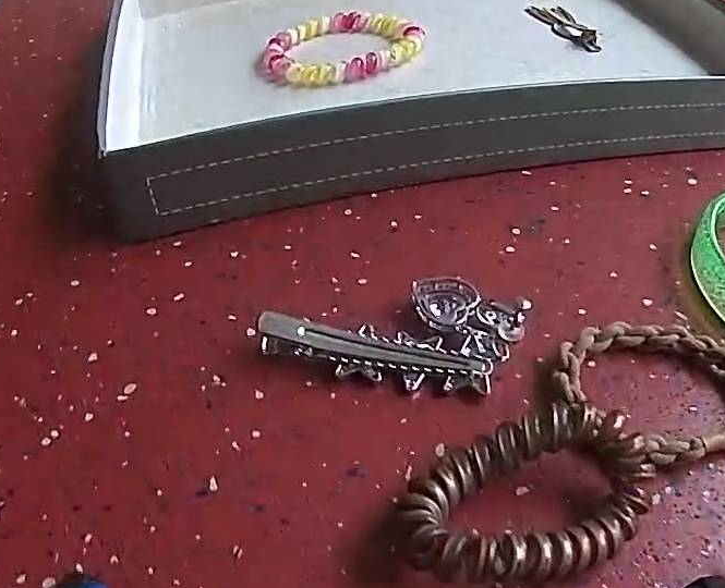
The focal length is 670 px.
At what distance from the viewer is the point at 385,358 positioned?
6.70 inches

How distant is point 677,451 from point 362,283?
0.100m

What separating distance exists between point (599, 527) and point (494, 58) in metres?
0.224

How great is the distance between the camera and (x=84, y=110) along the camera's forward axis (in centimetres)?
28.9

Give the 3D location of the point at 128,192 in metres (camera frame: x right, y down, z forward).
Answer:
(-0.073, -0.033, 0.199)

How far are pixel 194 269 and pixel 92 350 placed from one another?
1.61 inches

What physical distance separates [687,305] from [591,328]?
40mm

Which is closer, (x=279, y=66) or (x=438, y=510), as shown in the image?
(x=438, y=510)

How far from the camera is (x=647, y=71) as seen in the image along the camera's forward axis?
0.940ft

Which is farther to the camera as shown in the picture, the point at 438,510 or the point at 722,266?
the point at 722,266

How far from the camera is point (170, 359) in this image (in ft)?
0.596

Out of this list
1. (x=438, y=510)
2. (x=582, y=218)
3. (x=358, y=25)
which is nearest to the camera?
(x=438, y=510)

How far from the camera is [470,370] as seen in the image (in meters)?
0.168

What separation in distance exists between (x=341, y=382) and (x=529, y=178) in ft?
0.356

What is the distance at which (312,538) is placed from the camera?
0.144m

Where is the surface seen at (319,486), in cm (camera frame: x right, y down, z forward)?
(-1.0, 4.5, 15.3)

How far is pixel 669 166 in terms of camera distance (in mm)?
240

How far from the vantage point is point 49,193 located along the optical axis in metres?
0.244

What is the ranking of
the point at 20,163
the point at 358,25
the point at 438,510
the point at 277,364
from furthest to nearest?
the point at 358,25 → the point at 20,163 → the point at 277,364 → the point at 438,510

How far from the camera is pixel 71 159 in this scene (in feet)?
0.853

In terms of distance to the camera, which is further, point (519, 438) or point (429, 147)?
point (429, 147)

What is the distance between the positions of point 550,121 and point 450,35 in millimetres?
111

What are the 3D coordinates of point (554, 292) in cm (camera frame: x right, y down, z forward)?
(5.6, -0.1, 19.3)
